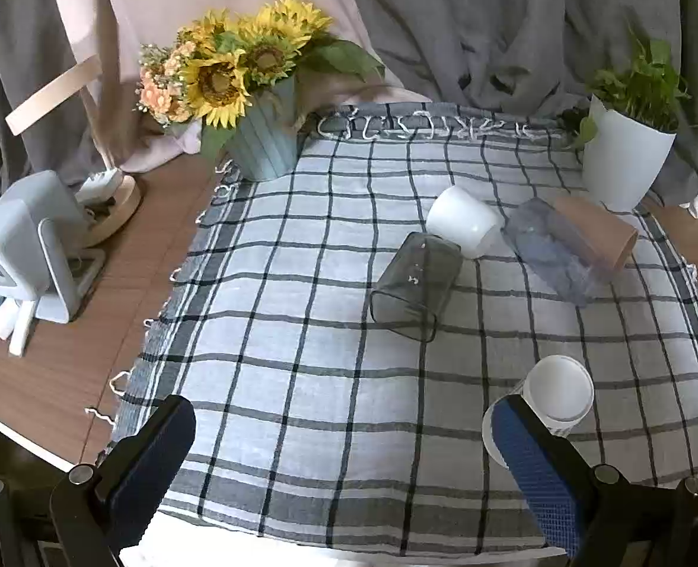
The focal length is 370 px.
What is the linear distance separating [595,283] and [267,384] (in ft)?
1.128

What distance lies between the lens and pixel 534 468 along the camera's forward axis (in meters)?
0.076

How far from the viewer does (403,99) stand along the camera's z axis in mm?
587

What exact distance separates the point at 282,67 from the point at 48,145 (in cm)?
68.0

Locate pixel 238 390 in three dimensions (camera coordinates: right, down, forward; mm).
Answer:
(-106, 102, 328)

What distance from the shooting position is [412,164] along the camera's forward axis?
53.4 centimetres

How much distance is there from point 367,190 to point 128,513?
483 mm

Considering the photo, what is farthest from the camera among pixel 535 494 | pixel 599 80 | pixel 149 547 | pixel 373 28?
pixel 149 547

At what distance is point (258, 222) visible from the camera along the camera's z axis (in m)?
0.482

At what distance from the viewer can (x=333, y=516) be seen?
0.813 ft

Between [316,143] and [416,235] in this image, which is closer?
[416,235]

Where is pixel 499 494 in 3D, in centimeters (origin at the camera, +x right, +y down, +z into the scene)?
(12.3, 17.0, 24.2)

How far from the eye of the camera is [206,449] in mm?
291

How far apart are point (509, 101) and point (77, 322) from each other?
0.762m

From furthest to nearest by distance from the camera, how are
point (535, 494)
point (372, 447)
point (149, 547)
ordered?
point (149, 547), point (372, 447), point (535, 494)

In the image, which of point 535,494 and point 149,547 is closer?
point 535,494

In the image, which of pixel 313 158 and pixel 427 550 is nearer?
pixel 427 550

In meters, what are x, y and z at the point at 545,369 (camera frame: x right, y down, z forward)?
(0.133, 0.057, 0.216)

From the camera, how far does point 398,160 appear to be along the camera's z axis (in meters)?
0.545

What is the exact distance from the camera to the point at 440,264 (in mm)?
360

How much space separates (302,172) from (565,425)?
49.0cm

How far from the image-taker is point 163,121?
37.2 cm

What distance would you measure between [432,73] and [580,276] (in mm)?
413
